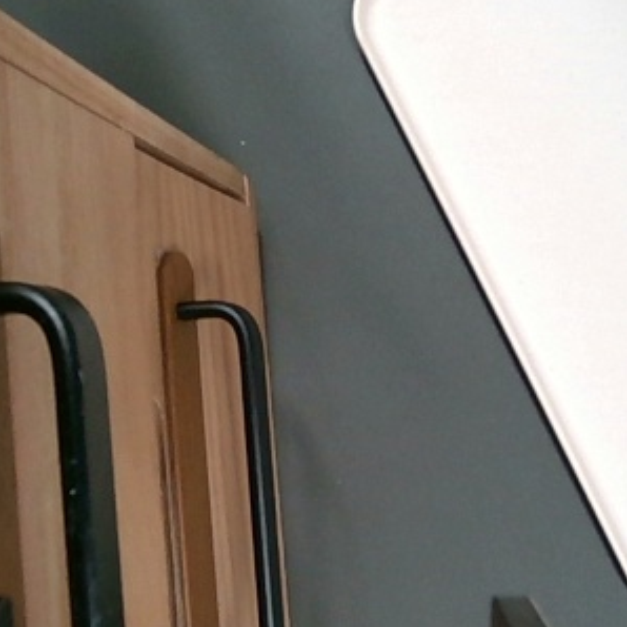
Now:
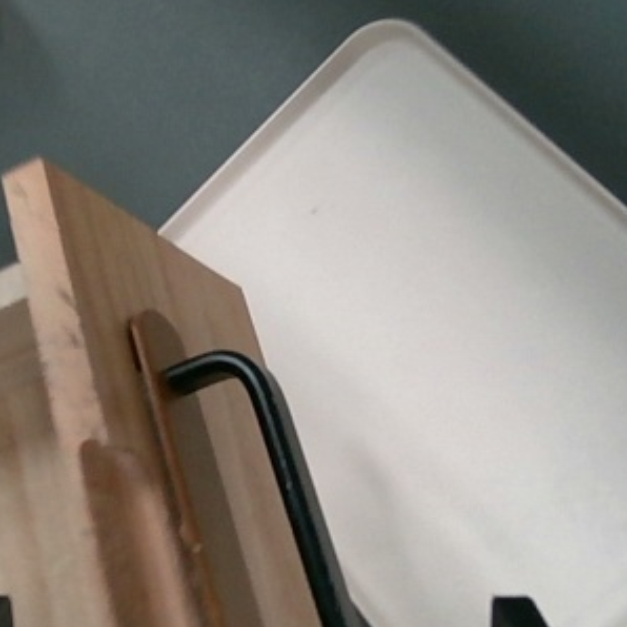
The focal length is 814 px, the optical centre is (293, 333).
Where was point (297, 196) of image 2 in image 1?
out of view
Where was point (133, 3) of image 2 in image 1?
out of view
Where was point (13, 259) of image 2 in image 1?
out of view
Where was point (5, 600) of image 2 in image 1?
on the gripper
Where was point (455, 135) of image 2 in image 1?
out of view
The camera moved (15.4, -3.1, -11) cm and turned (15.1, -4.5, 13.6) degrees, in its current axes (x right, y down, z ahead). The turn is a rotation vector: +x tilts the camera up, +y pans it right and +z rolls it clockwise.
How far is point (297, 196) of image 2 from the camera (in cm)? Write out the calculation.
Match in image 1: out of view, so can't triangulate
Depth ≈ 54.5 cm
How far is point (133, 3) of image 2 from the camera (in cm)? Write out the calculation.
Match in image 1: out of view, so can't triangulate
Depth ≈ 62.6 cm
